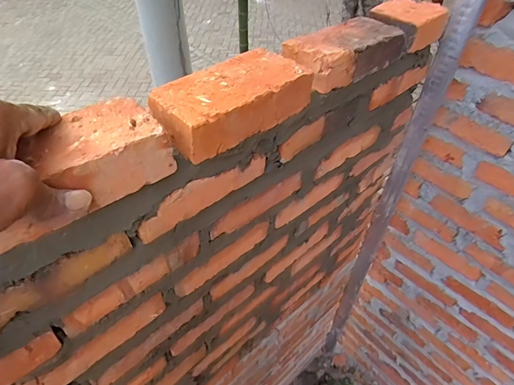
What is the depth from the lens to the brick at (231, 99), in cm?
35.7
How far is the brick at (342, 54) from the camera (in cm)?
44.3
